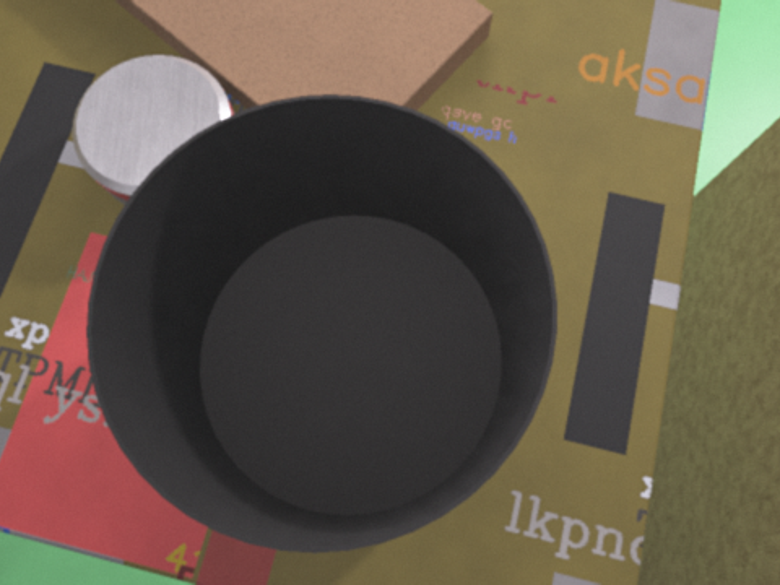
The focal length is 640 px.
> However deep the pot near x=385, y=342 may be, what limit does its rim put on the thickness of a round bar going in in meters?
0.16 m.
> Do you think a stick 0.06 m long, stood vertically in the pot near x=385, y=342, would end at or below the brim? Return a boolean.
True
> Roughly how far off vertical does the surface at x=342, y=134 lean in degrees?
0°.
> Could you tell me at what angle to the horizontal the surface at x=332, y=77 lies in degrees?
0°.
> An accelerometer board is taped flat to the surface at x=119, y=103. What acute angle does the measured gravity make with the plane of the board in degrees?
90°.
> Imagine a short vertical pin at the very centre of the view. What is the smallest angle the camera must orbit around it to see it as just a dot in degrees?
15°.
